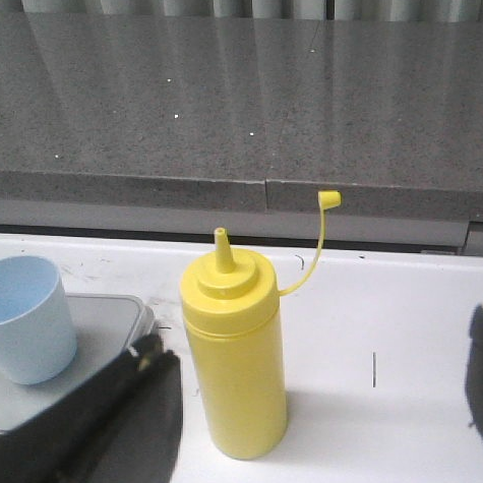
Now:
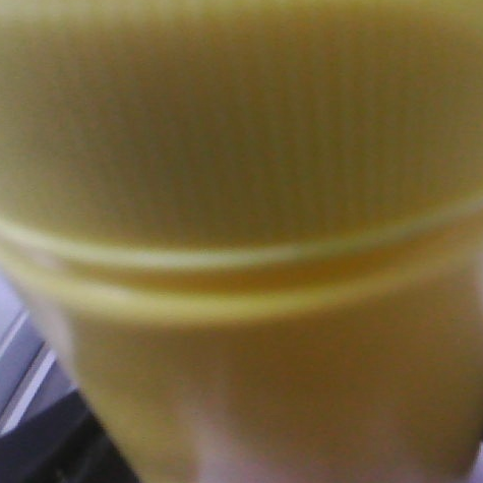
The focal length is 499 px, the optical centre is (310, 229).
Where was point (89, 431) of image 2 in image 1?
on the gripper
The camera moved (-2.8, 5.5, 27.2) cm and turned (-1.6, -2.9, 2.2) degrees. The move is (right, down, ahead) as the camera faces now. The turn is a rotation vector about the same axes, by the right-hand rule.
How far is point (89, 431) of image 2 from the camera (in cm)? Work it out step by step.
Match in image 1: it moves with the camera, so can't triangulate
Depth ≈ 7.7 cm
